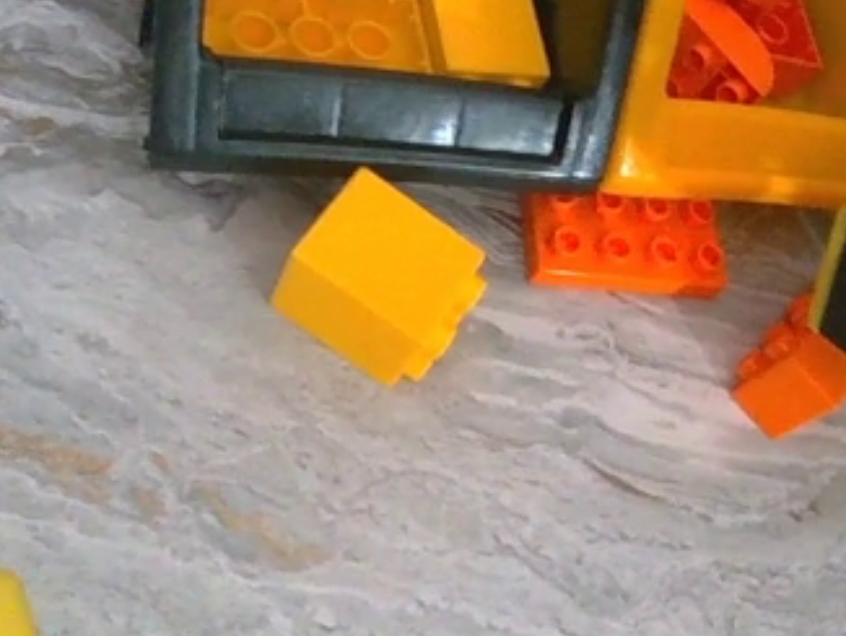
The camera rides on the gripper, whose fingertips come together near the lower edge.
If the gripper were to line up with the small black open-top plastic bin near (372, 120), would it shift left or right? Left.
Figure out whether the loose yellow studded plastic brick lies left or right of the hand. Left.
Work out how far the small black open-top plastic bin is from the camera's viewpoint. Roughly 0.257 m.
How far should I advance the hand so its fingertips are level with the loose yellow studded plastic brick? Roughly 0.147 m.
